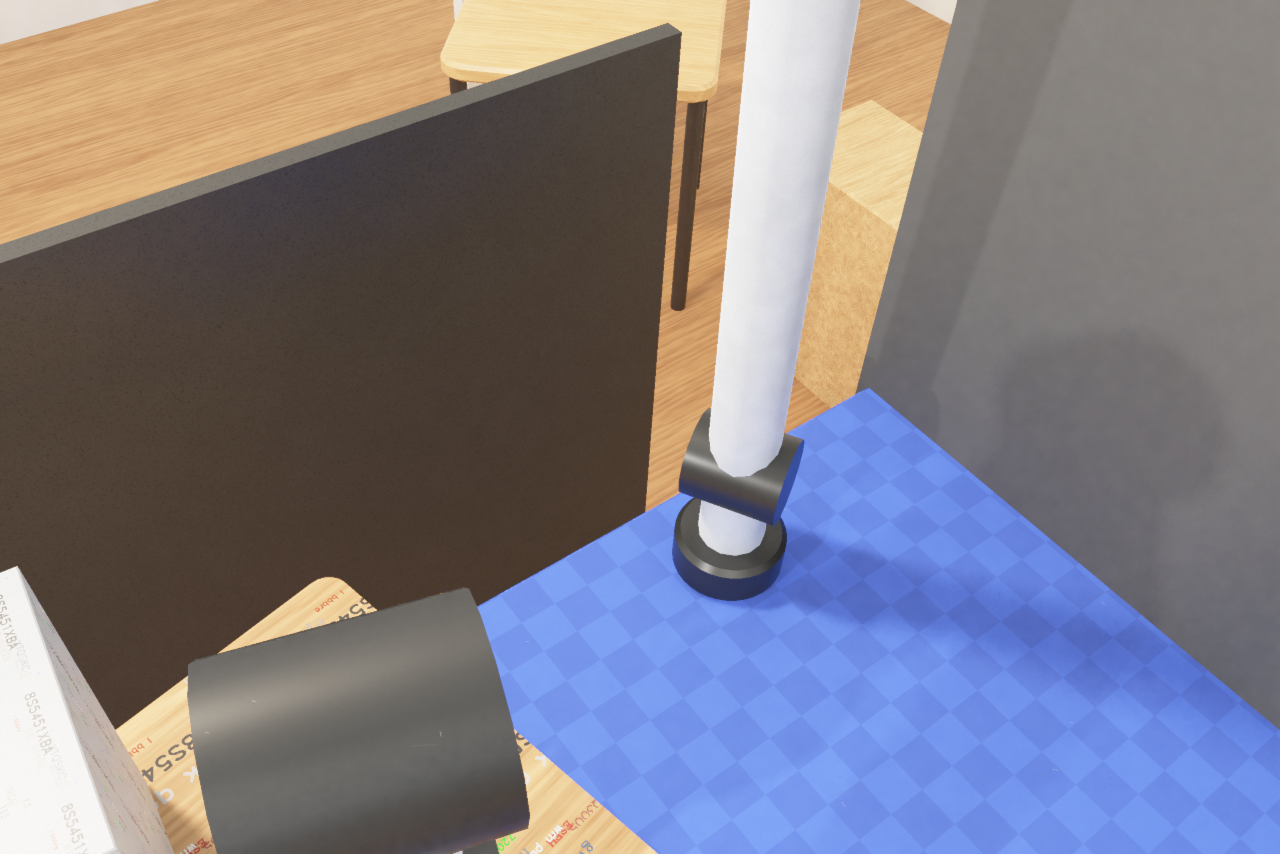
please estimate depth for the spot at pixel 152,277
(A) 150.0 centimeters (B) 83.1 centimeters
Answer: (B)
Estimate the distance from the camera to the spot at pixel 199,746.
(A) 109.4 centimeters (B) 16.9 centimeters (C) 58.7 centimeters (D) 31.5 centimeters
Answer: (D)
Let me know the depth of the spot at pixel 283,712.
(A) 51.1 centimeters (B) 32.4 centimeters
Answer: (B)
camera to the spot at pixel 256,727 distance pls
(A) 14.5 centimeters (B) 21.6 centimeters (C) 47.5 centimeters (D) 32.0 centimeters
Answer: (D)
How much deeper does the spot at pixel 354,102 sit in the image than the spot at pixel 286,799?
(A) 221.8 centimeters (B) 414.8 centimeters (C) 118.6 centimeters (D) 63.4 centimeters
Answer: (A)
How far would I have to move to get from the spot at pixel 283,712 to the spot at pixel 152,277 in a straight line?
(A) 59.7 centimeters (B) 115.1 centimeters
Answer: (A)
